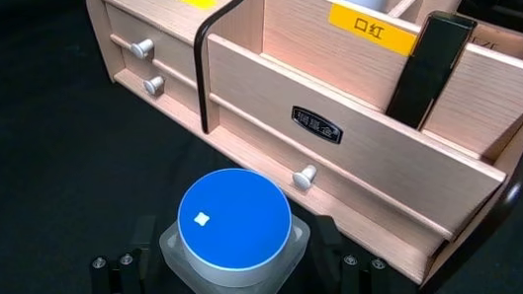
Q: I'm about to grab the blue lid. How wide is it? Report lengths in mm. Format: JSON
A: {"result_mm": 53}
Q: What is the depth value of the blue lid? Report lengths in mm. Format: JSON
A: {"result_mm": 184}
